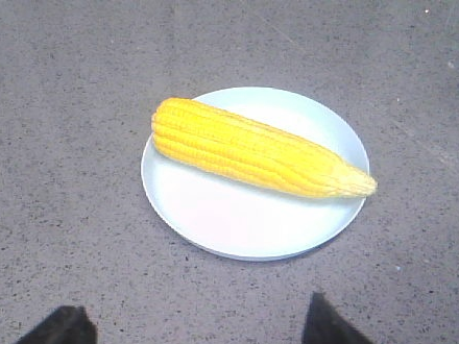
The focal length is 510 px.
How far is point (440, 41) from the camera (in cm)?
52.9
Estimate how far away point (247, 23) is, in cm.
56.0
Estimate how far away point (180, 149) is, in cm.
40.7
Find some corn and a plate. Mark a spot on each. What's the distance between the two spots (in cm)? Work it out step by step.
Corn: at (219, 141), depth ~ 39.1 cm
Plate: at (233, 219), depth ~ 40.0 cm
Difference across the image ~ 6.1 cm
Depth difference = 40.0 - 39.1 = 0.9 cm
Distance = sqrt(difference across the image**2 + depth difference**2) = sqrt(6.1**2 + 0.9**2) = 6.2 cm
